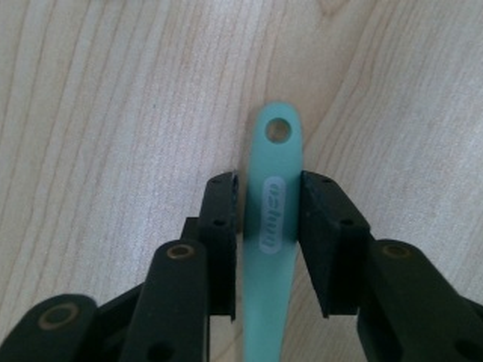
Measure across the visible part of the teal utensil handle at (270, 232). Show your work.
Real span ≈ 1.5 cm
Endpoints: (243, 230), (296, 234)
Span in the image = √((296 − 243)² + (234 − 230)²) = 53 px
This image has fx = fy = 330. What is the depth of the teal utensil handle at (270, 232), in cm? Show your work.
Depth = focal length × real span / span in the image = 330 × 1.5 / 53 = 9.3 cm
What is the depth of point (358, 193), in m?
0.11
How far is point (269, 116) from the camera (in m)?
0.10
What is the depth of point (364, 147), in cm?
10.7
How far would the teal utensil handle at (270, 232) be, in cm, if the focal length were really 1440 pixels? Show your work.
Depth = focal length × real span / span in the image = 1440 × 1.5 / 53 = 40.8 cm
